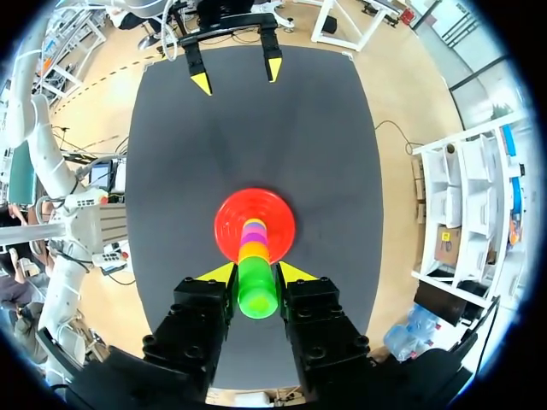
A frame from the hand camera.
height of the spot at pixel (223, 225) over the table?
2.2 cm
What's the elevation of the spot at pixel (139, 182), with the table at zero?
0.0 cm
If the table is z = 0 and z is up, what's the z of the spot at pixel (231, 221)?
2.2 cm
